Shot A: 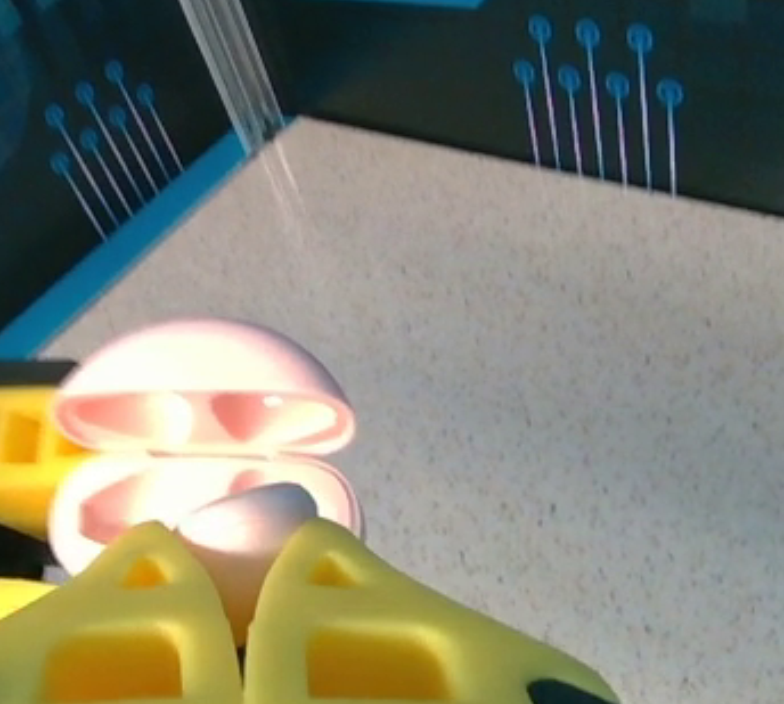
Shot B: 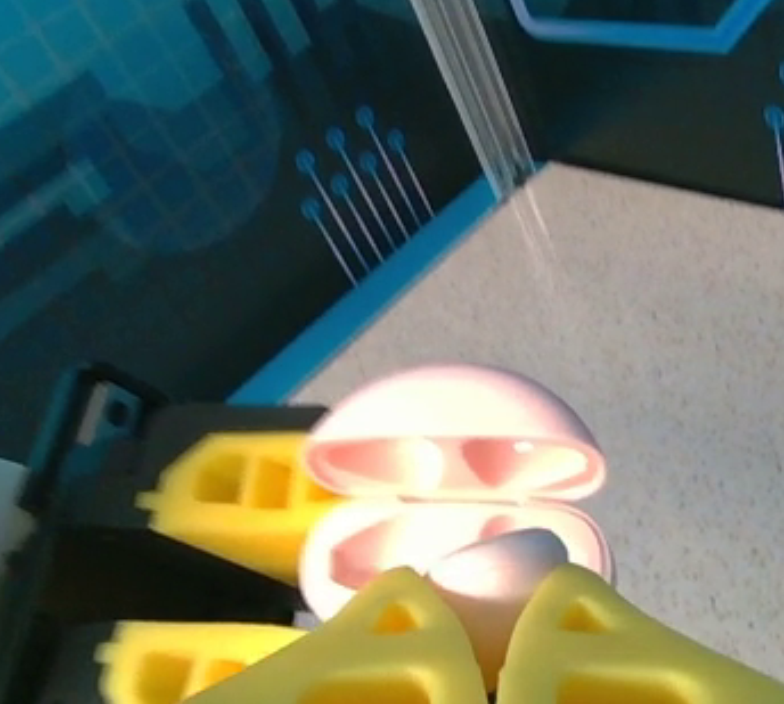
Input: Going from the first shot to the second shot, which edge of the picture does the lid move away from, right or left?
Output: left
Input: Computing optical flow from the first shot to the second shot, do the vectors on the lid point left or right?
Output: right
